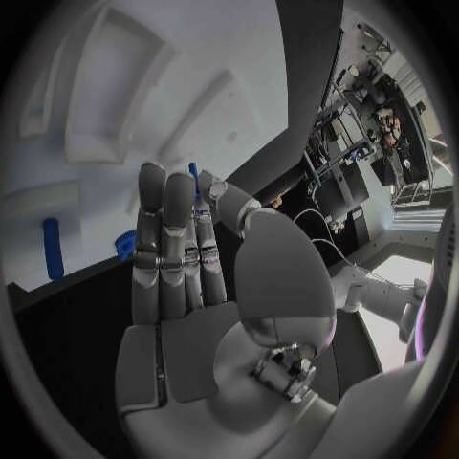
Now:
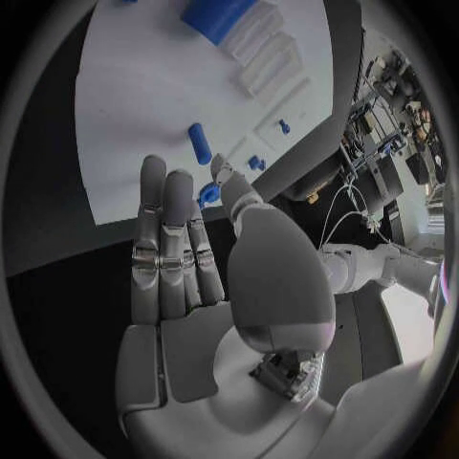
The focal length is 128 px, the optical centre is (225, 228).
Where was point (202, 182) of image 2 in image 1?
[112, 237]
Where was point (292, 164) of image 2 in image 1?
[241, 185]
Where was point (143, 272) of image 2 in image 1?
on the gripper
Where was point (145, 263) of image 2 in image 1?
on the gripper
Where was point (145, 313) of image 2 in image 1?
on the gripper
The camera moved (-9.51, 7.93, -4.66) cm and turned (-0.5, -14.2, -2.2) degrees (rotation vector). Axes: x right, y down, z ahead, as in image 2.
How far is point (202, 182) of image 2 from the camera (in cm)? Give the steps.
Match in image 1: (112, 237)
Lens distortion: too large to triangulate
Depth ≈ 25.1 cm
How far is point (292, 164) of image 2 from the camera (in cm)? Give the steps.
Match in image 1: (241, 185)
Lens distortion: too large to triangulate
Depth ≈ 40.1 cm
